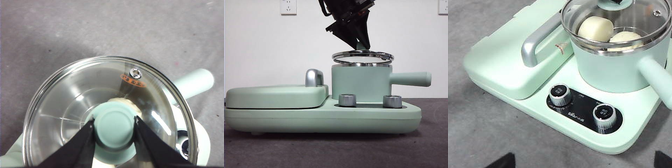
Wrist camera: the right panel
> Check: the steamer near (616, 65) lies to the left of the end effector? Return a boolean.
False
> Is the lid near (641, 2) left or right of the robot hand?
Right.
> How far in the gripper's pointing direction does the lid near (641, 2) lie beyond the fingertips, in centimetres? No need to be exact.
31 centimetres.
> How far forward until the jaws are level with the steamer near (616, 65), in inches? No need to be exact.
9 inches.
